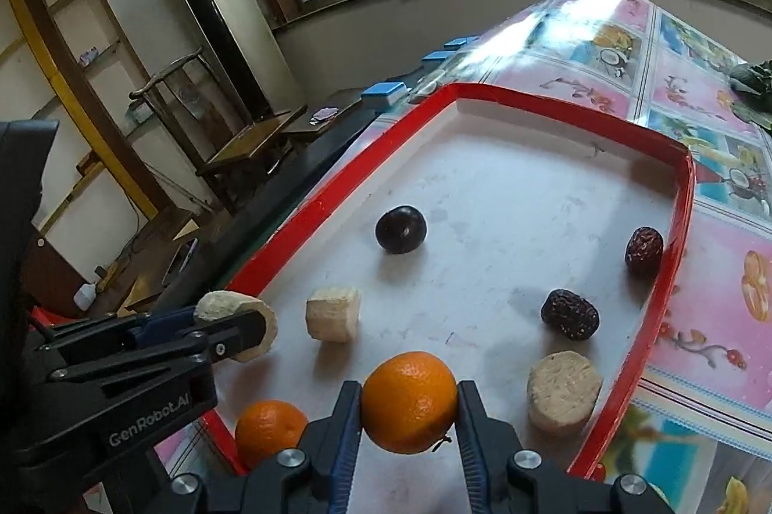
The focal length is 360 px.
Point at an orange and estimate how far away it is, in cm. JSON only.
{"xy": [408, 395], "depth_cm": 10.5}
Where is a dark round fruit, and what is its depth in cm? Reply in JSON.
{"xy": [402, 227], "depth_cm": 19.6}
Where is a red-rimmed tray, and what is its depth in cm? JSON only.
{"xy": [531, 191], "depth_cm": 21.2}
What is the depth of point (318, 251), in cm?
23.3
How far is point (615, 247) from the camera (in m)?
0.17
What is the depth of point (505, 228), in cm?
20.1
